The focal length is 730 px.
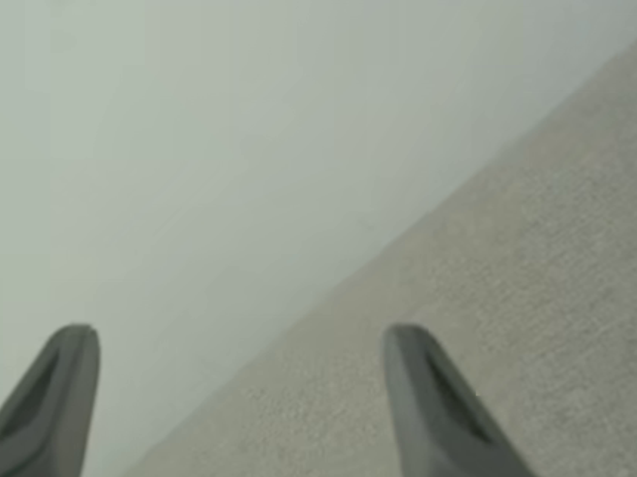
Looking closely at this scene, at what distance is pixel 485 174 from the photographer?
43.7 cm

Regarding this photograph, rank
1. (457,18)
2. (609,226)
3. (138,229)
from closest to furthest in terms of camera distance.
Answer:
1. (609,226)
2. (457,18)
3. (138,229)

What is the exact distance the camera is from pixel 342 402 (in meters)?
0.368

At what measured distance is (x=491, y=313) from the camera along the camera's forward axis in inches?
12.82

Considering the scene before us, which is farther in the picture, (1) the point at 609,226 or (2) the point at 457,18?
(2) the point at 457,18

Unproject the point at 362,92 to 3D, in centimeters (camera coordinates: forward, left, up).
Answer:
(62.3, -3.6, 12.1)

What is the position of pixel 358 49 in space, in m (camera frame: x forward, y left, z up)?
(0.607, -0.031, 0.152)

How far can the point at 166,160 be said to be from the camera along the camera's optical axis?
25.41 inches

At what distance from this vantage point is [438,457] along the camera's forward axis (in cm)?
8.1

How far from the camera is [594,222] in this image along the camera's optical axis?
31.9 cm

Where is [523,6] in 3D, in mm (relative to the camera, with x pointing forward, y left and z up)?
(597, -157, 179)

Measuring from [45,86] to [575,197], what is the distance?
45.6 centimetres

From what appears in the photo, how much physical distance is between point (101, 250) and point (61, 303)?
8.0 centimetres

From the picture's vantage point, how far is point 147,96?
0.620m

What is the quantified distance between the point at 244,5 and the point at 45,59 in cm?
17.4

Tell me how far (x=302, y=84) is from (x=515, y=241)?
0.314 meters

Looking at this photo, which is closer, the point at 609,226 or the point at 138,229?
the point at 609,226

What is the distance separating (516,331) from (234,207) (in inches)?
15.86

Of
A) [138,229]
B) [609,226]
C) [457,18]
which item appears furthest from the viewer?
[138,229]

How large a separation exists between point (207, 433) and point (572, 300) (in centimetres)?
27.2

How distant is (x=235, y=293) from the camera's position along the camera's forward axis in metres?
0.713

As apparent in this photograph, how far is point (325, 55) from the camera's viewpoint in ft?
1.996
